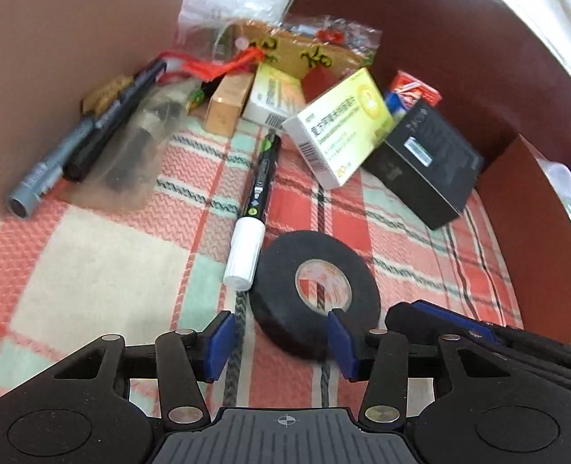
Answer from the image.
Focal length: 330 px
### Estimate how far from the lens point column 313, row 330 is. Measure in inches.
Approximately 6.6 inches.

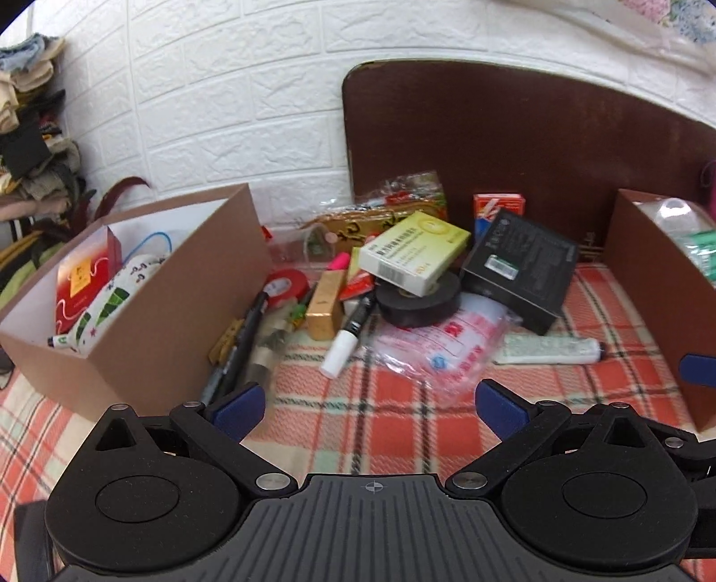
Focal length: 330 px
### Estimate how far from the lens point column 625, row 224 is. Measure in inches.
Approximately 12.4 inches.

